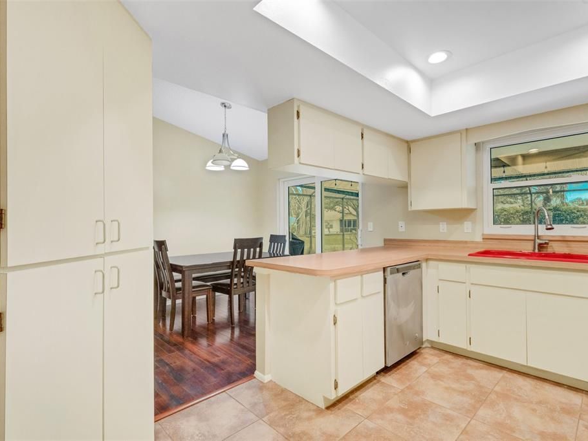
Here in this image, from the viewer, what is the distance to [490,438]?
1.57 metres

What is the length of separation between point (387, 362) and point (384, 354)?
0.06m

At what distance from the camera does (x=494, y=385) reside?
2.09 meters

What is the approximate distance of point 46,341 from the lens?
40.4 inches

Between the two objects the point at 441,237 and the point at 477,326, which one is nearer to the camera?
the point at 477,326

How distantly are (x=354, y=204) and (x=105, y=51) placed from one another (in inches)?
130

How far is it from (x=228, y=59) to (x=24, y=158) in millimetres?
1121

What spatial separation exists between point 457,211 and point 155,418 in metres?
3.07

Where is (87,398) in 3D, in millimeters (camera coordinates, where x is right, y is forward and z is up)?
(-772, 1167, -667)

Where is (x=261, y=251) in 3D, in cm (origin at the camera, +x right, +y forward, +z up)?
(-41, 386, -40)

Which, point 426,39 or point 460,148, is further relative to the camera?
point 460,148

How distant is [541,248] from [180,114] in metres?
4.48

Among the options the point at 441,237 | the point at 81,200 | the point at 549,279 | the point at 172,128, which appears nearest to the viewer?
the point at 81,200

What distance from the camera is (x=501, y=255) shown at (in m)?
2.48

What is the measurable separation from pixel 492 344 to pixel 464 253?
0.81 metres

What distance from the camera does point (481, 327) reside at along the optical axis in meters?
2.42

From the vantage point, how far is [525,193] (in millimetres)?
2734

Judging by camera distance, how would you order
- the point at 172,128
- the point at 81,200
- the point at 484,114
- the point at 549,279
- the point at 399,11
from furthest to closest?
the point at 172,128 → the point at 484,114 → the point at 549,279 → the point at 399,11 → the point at 81,200

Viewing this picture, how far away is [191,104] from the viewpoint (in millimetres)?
3997

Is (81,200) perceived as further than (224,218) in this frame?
No

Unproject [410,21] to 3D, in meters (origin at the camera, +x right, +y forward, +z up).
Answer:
(0.71, 1.82, 1.20)

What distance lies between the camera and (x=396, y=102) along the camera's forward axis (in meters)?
2.25

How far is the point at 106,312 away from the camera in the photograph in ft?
4.12
